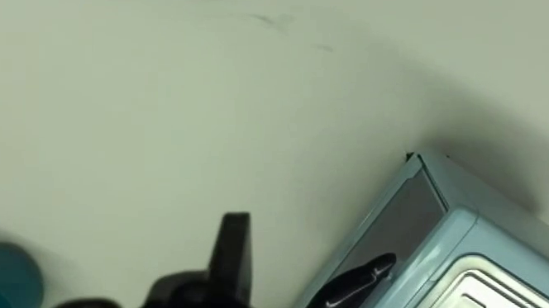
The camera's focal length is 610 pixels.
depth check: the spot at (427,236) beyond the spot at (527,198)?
Nope
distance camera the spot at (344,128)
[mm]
About 650 mm
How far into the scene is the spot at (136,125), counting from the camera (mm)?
About 662 mm
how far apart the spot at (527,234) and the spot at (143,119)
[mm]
About 401 mm
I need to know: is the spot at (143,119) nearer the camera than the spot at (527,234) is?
Nope
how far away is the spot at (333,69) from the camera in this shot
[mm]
About 632 mm
